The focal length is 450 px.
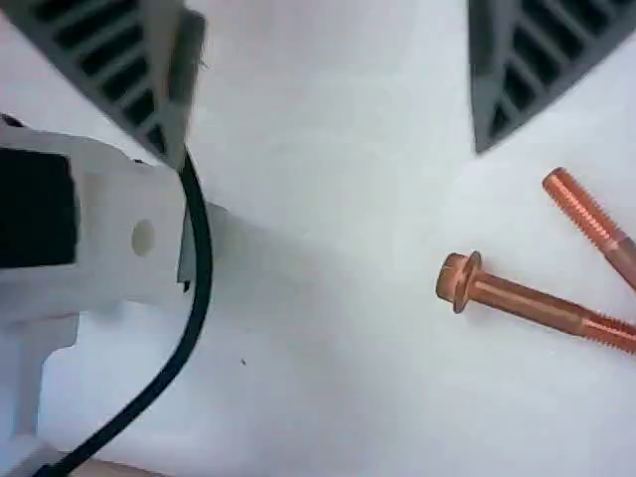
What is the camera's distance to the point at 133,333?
9.88 inches

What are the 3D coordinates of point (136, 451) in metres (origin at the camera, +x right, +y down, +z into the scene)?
(-0.093, 0.119, 0.247)

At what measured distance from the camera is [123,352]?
250 millimetres

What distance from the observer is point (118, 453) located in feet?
0.811

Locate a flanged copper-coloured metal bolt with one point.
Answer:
[518, 298]

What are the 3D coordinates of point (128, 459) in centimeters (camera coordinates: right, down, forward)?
(-9.7, 12.4, 24.7)

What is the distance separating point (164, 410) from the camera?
9.75 inches

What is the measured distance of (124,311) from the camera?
0.250 metres

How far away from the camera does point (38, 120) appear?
25.0 centimetres

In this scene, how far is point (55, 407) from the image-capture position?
0.243 m

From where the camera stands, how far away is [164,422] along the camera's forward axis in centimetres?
24.7
